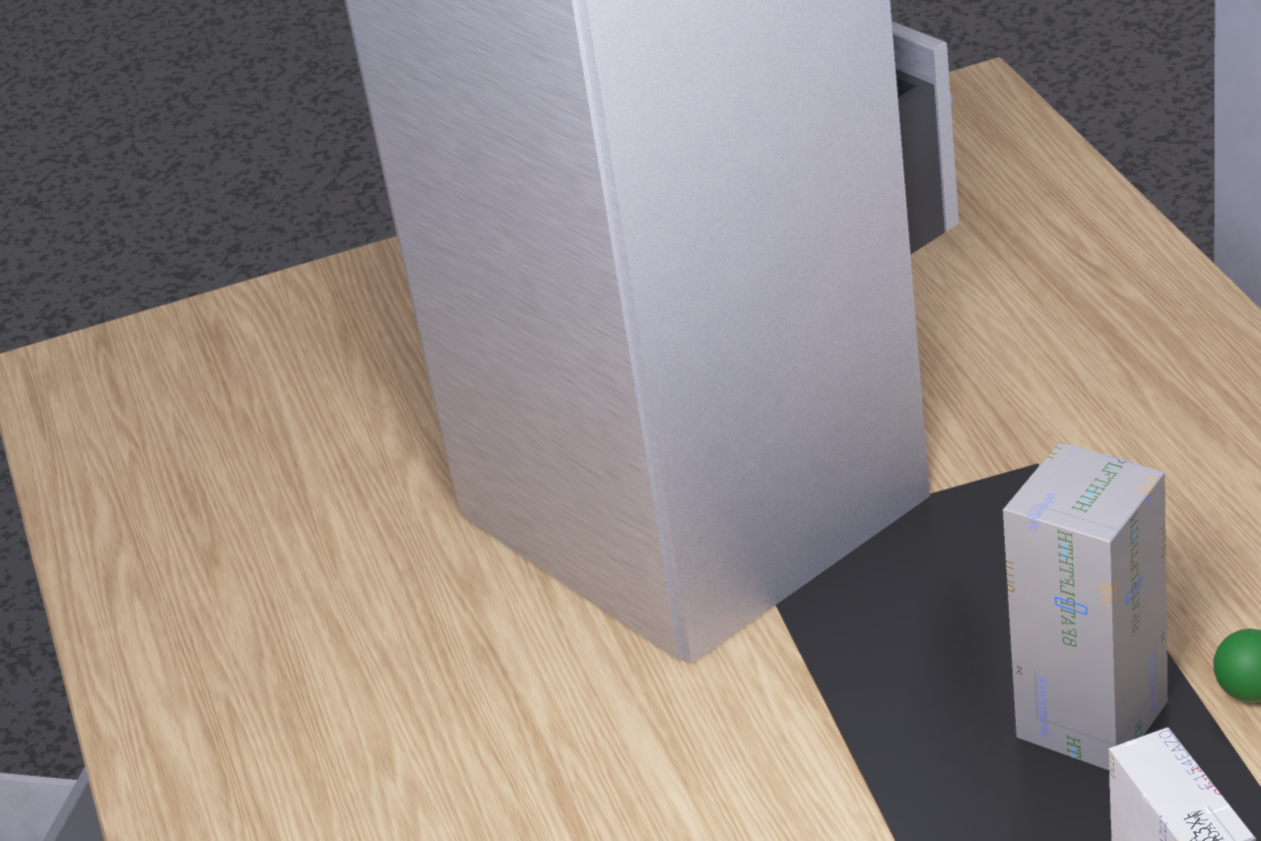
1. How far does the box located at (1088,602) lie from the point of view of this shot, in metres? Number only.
1.53
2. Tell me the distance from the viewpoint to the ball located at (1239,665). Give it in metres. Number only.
1.62
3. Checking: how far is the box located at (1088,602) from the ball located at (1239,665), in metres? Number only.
0.14
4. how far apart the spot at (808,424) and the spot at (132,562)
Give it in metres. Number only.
0.53
